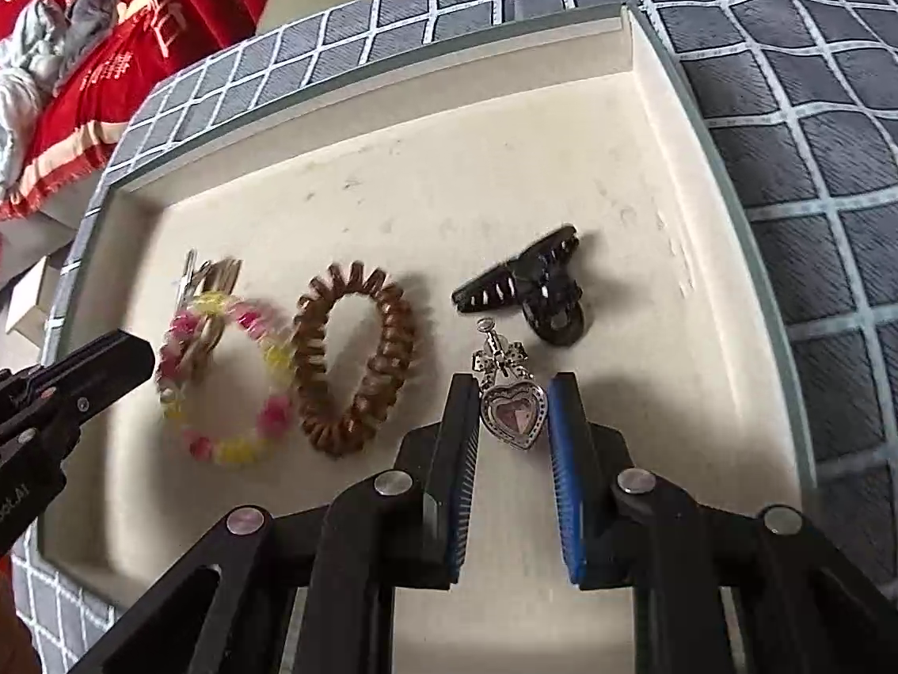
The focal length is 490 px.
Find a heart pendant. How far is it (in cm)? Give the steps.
Location: (511, 408)
Opposite edges: (499, 437), (527, 379)
Size in pixels = √((527 - 499)² + (437 - 379)²) = 64 px
Actual size ≈ 1.8 cm
Depth = focal length × actual size / size in pixels = 490 × 1.8 / 64 = 13.8 cm
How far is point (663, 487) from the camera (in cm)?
7.7
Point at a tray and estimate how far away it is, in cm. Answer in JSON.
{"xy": [424, 165], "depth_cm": 19.0}
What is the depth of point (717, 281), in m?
0.133
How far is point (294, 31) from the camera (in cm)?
28.7
